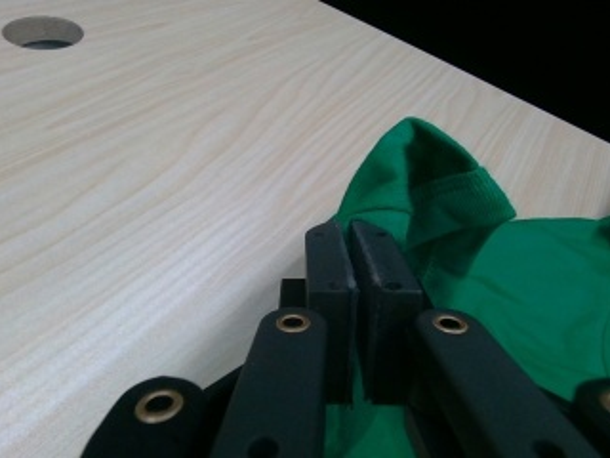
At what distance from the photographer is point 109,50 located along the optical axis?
0.291 m

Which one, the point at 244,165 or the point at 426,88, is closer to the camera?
the point at 244,165

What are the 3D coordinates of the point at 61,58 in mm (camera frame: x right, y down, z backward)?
(-162, -114, -275)

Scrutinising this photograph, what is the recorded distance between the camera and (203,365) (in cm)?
16.0

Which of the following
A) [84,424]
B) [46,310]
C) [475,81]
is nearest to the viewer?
[84,424]

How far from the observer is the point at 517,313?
20.4cm

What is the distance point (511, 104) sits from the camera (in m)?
0.356

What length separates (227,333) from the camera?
0.171 meters

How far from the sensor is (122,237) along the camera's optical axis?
0.629 feet

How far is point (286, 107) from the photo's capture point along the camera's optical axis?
0.286 m

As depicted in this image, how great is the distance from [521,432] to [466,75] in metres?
0.386

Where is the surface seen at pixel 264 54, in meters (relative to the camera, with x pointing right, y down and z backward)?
(-0.033, -0.139, -0.329)

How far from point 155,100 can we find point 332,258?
0.218 meters

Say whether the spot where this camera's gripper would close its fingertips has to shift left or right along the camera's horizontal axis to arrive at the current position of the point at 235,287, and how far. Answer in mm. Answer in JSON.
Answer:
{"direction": "left", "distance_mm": 42}

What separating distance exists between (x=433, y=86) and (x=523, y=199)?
0.133 m

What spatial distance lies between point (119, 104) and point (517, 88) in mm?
410

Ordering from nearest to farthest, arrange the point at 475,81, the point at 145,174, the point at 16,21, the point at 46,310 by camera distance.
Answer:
the point at 46,310 → the point at 145,174 → the point at 16,21 → the point at 475,81

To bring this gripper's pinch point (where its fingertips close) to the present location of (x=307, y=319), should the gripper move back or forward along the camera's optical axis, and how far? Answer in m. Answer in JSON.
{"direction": "back", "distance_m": 0.040}

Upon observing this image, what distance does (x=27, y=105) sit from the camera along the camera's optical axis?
238 millimetres

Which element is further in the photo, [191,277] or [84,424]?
[191,277]

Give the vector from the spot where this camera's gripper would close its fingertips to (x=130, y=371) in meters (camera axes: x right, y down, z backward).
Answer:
(-0.075, 0.045, -0.040)

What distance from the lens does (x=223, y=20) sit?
0.356 m

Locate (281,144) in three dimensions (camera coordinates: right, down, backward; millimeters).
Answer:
(-15, -53, -259)

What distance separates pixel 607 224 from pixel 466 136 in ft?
0.357

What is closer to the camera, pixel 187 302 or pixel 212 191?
pixel 187 302

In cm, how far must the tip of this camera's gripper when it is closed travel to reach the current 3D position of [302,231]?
10.2

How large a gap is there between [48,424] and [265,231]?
0.117 meters
